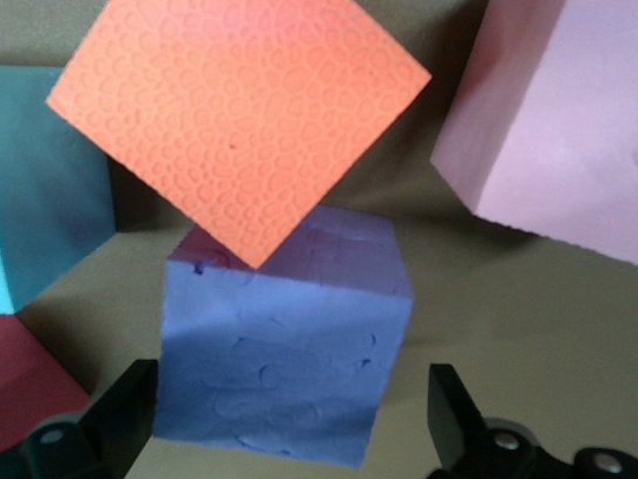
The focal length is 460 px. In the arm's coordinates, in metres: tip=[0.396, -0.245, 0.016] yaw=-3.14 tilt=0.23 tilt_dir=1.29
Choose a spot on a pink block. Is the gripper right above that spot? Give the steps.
Pink block: pixel (567, 143)
Going straight down, the gripper lands at: (294, 386)
Error right in the image ≈ 0.064 m
Error up in the image ≈ 0.094 m
Image right, in the arm's axes = (cos(yaw), sin(yaw)) = (cos(-3.14), sin(-3.14)) = (-1.000, -0.002)
Image up, in the arm's axes = (-sin(yaw), cos(yaw)) = (0.002, -1.000)
Move = error right × image right + error up × image up = 0.064 × (-1.000, -0.002) + 0.094 × (0.002, -1.000) = (-0.064, -0.094) m
Goal = tip + move = (0.396, -0.245) + (-0.064, -0.094) = (0.332, -0.339) m
Distance to move = √((-0.064)² + (-0.094)²) = 0.114 m
Lined up (within 0.02 m)? 0.114 ≥ 0.02, so no
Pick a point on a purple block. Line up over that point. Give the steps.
Purple block: pixel (276, 362)
Going straight down, the gripper lands at: (294, 386)
Error right in the image ≈ 0.000 m
Error up in the image ≈ 0.036 m
Image right, in the arm's axes = (cos(yaw), sin(yaw)) = (cos(-3.14), sin(-3.14)) = (-1.000, -0.002)
Image up, in the arm's axes = (-sin(yaw), cos(yaw)) = (0.002, -1.000)
Move = error right × image right + error up × image up = 0.000 × (-1.000, -0.002) + 0.036 × (0.002, -1.000) = (0.000, -0.036) m
Goal = tip + move = (0.396, -0.245) + (0.000, -0.036) = (0.396, -0.281) m
Distance to move = √(0.000² + (-0.036)²) = 0.036 m
Lined up before the move (within 0.02 m)? 0.036 ≥ 0.02, so no
